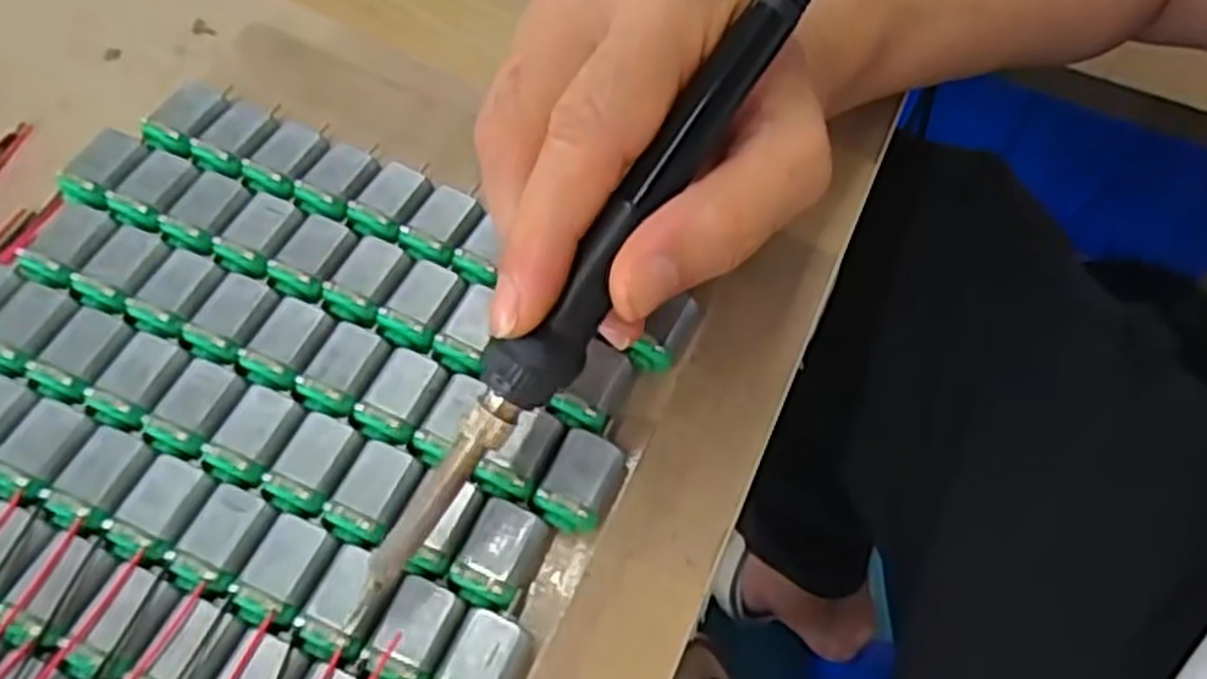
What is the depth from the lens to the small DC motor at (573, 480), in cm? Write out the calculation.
Edge pixels: (606, 439), (557, 528)
Physical span across the line of sight ≈ 3.0 cm
Span in the image = sqrt((606 - 557)^2 + (528 - 439)^2) = 102 px
Focal length ≈ 880 px
Depth = focal length * physical span / span in the image = 880 * 3.0 / 102 = 25.9 cm
